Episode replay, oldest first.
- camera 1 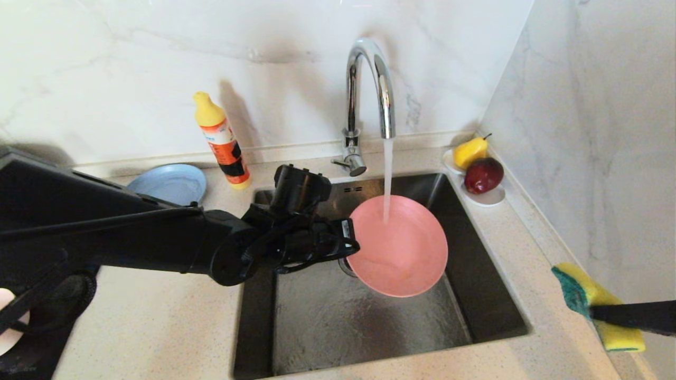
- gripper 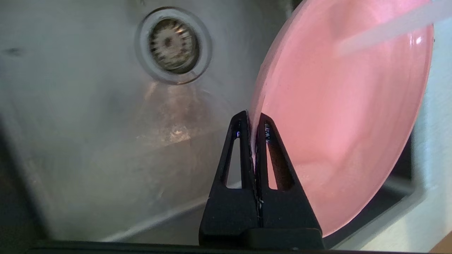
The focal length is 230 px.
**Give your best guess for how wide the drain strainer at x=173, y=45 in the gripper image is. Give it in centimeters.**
8.3

